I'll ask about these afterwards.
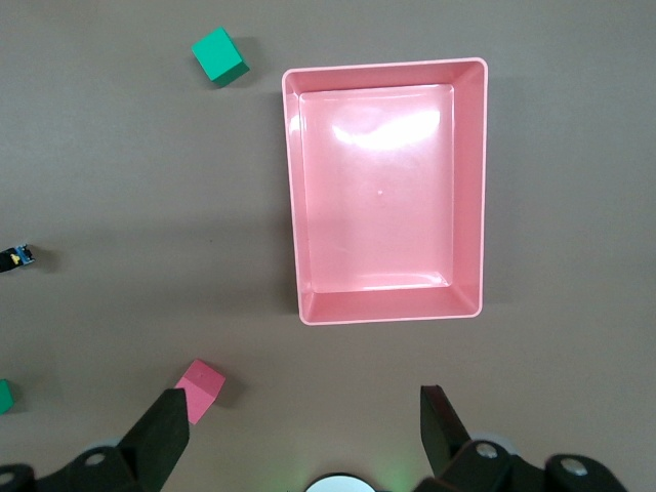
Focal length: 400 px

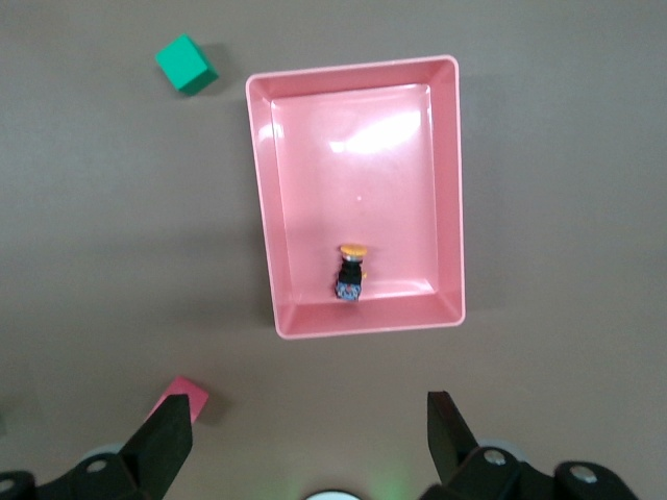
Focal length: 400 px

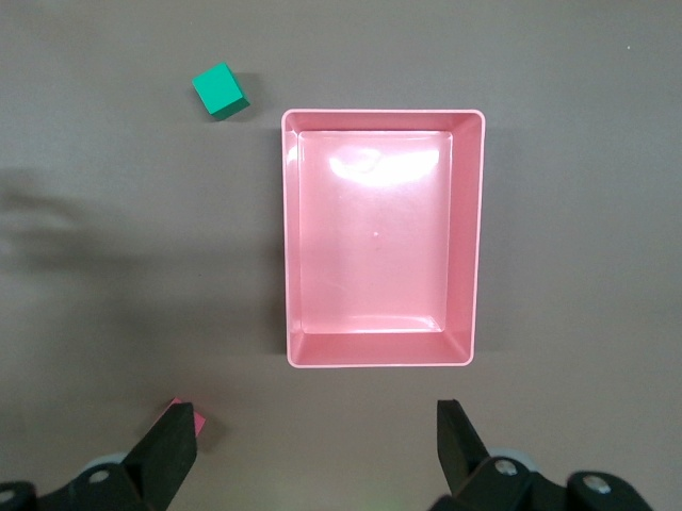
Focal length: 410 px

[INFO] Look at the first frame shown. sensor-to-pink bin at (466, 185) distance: 0.538m
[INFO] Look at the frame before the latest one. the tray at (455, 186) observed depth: 0.486m
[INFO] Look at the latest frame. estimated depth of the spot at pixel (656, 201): 0.603m
